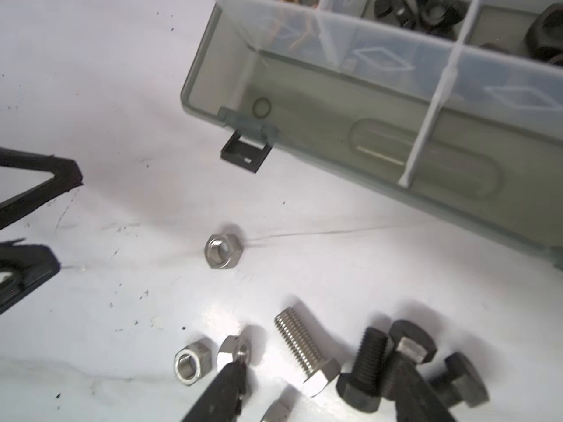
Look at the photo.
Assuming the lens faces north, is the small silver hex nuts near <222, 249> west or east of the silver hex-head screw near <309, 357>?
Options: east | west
west
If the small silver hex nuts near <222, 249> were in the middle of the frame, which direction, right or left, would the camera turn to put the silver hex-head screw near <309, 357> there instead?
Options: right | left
right
